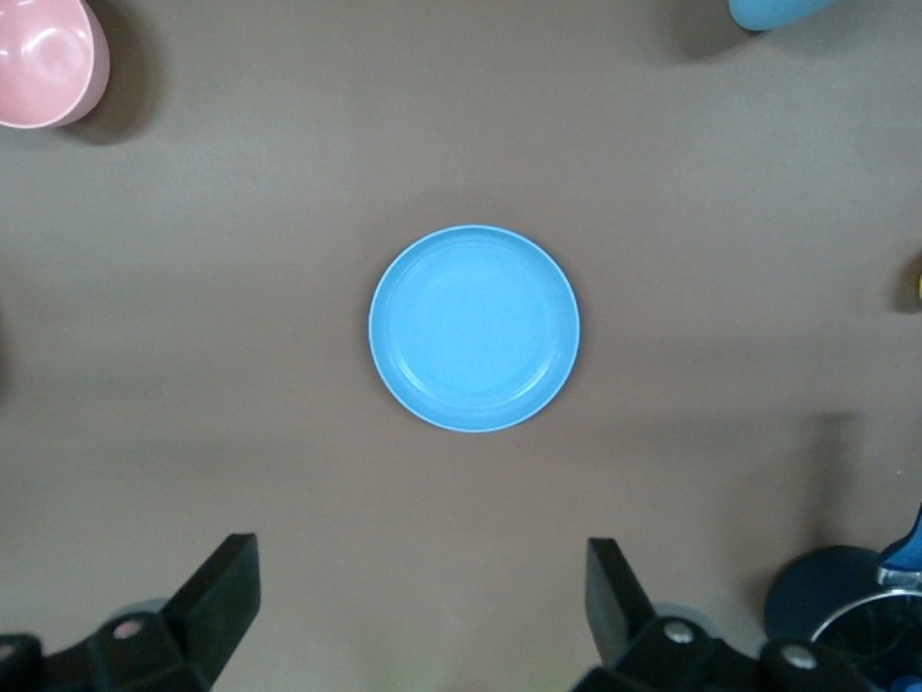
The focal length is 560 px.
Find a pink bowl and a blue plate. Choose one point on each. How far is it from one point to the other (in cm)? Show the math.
Pink bowl: pixel (52, 39), depth ≈ 49.9 cm
Blue plate: pixel (476, 313), depth ≈ 53.7 cm
Gap across the image ≈ 45.4 cm
Depth gap = 53.7 - 49.9 = 3.8 cm
Straight-line distance = sqrt(gap across the image^2 + depth gap^2) = sqrt(45.4^2 + 3.8^2) = 45.6 cm
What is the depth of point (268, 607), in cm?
62.1
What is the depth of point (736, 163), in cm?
50.5
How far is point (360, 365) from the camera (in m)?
0.56
